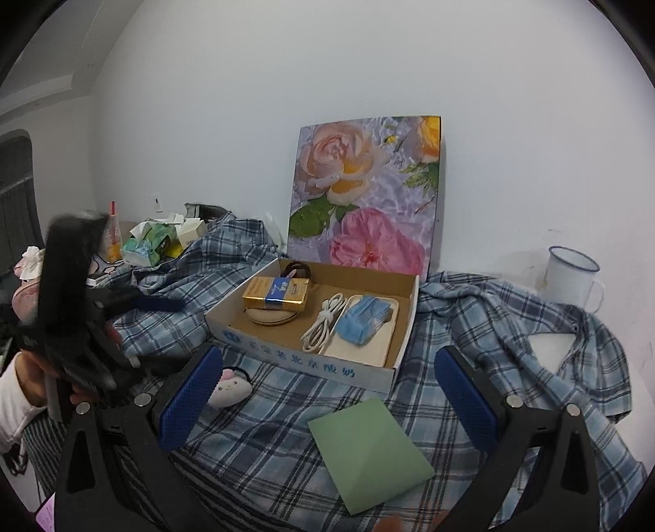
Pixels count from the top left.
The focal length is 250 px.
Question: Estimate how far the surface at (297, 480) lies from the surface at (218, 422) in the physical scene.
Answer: About 9.6 cm

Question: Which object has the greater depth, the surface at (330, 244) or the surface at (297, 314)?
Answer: The surface at (330, 244)

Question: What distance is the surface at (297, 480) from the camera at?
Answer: About 14.4 cm

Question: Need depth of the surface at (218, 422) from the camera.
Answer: About 19.4 cm

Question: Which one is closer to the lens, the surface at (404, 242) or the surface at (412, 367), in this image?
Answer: The surface at (412, 367)

